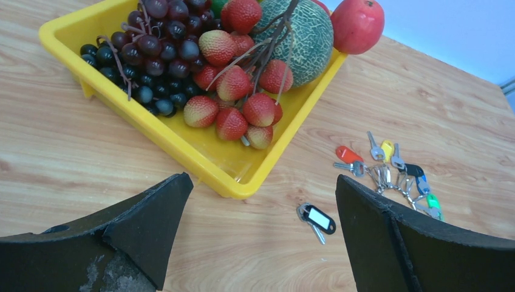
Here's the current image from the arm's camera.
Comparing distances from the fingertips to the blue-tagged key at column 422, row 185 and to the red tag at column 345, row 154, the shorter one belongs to the red tag.
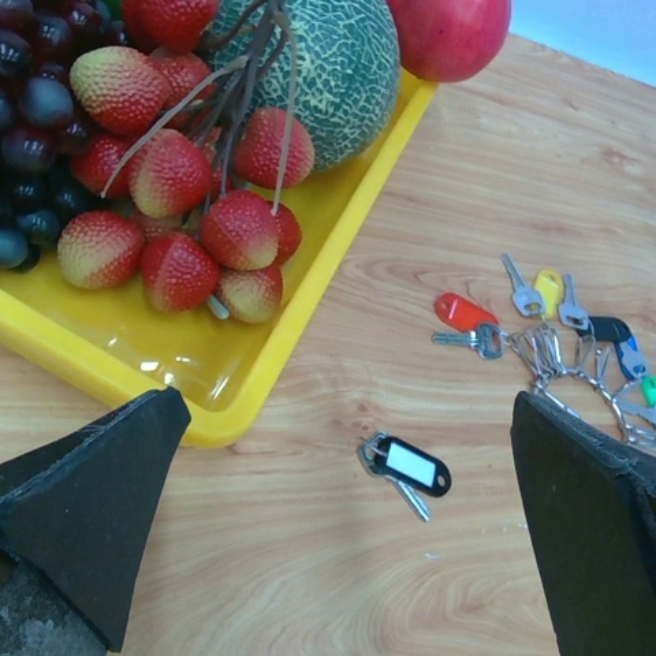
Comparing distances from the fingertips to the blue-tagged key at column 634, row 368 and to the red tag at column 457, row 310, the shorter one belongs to the red tag.
